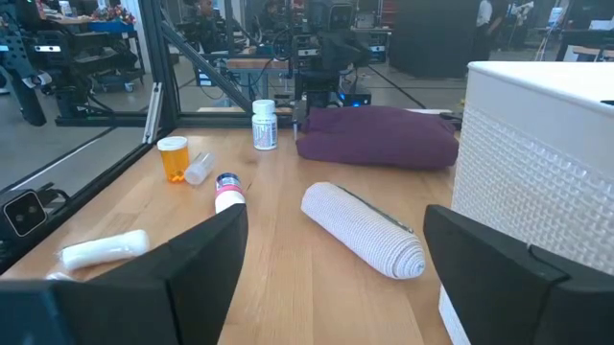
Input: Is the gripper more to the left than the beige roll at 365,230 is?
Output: yes
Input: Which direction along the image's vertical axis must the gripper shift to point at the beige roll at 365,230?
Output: down
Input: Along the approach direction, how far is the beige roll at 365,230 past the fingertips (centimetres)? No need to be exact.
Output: 19 cm
